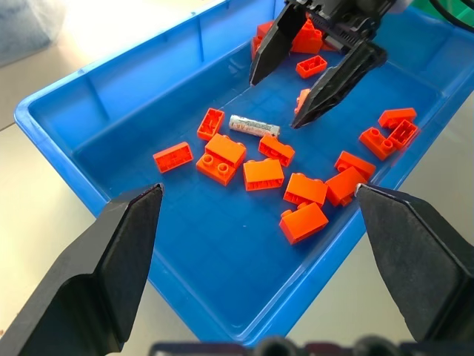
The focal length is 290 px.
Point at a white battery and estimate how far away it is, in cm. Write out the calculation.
Pixel: (241, 124)
Endpoints: (230, 121), (279, 134)
Apparent span = √((279 − 230)² + (134 − 121)²) = 51 px
True span ≈ 4.4 cm
Depth = focal length × true span ÷ apparent span = 290 × 4.4 ÷ 51 = 25.0 cm
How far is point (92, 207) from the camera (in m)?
0.158
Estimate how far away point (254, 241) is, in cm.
21.0
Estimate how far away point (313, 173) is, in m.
0.239
